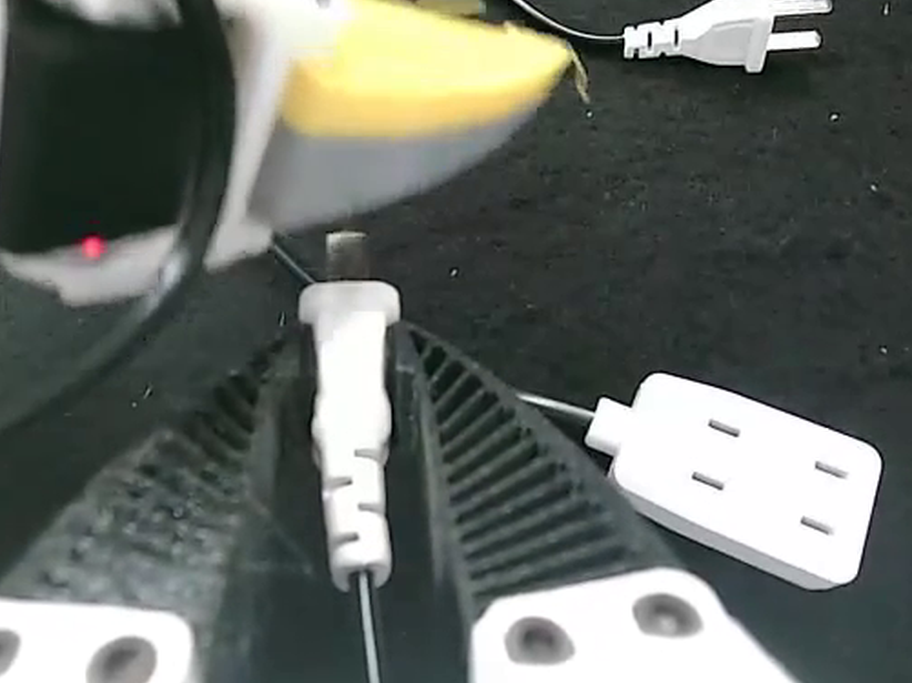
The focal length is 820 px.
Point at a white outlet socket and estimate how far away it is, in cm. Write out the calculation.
Location: (739, 481)
Endpoints: (705, 545), (762, 403)
Span in the image = √((762 − 705)² + (545 − 403)²) = 153 px
Real span ≈ 3.2 cm
Depth = focal length × real span / span in the image = 820 × 3.2 / 153 = 17.2 cm
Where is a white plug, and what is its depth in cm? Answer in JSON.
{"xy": [350, 427], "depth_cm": 11.5}
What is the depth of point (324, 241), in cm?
21.4
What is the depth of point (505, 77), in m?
0.12
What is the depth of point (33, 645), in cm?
7.1
